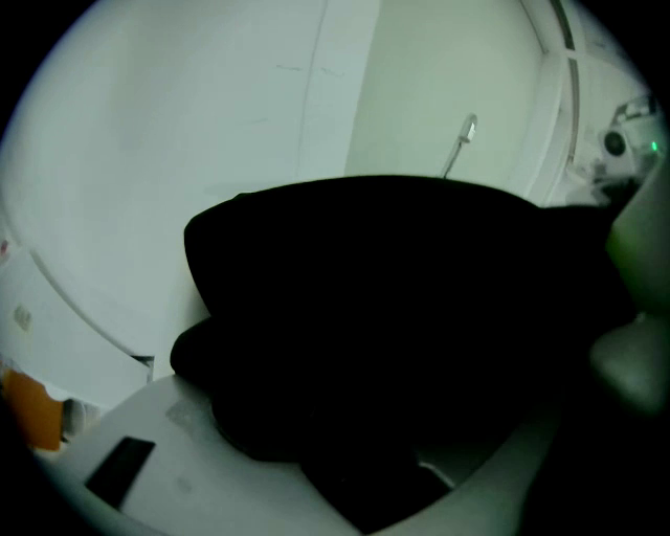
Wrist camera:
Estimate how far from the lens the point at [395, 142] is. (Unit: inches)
16.2 in
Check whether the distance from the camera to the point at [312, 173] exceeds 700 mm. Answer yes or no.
no
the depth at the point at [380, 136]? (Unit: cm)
38.6 cm
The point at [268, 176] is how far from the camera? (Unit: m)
0.255 m
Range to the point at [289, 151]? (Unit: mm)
241 mm
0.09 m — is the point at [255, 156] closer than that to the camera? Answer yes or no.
no
